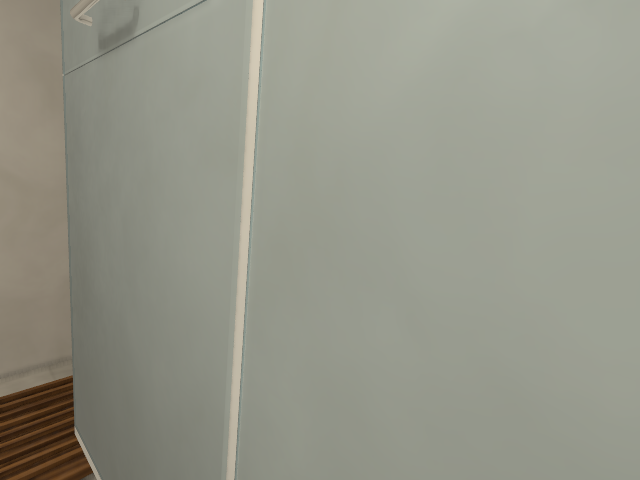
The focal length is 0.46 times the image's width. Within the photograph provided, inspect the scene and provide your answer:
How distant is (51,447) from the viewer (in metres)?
1.33

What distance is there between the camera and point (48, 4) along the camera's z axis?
167.9cm

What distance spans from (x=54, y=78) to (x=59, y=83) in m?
0.03

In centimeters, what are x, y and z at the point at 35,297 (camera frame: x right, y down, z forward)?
(-159.2, 32.2, 185.9)

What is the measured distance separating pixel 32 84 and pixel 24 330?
131.7cm

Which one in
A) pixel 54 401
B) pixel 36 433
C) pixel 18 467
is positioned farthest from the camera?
pixel 54 401

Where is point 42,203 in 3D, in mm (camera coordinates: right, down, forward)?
(-1508, -198, 1806)

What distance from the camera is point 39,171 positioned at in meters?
1.77

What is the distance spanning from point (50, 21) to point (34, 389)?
6.098 feet

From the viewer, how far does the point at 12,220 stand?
5.670 ft

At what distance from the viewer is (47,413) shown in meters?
1.52

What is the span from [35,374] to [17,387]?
120 millimetres

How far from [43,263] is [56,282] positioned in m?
0.13

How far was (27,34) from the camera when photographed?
164.3 cm

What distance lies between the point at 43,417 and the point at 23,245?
88.7 cm

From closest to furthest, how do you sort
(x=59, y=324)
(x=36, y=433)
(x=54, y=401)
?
(x=36, y=433) → (x=54, y=401) → (x=59, y=324)

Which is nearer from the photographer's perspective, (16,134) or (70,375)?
(16,134)

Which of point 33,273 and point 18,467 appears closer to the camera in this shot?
point 18,467

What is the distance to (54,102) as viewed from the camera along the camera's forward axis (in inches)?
69.52

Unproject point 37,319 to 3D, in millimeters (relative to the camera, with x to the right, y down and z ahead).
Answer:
(-1602, 451, 1884)

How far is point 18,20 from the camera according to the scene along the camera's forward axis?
63.42 inches

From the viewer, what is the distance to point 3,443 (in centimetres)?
132.4

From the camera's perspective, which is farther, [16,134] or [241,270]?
[16,134]
